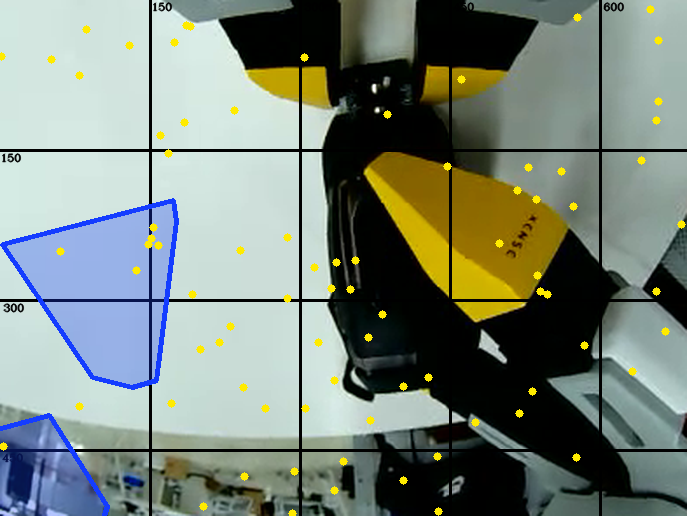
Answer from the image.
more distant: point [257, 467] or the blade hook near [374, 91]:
Point [257, 467].
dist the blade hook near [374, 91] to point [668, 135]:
0.150 metres.
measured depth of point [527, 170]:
0.152 metres.
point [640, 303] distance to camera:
0.057 metres.
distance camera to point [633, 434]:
0.062 metres.
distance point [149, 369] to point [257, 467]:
3.765 metres.
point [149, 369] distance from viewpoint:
0.292 metres.
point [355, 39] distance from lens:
0.116 metres.
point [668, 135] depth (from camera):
0.124 metres.
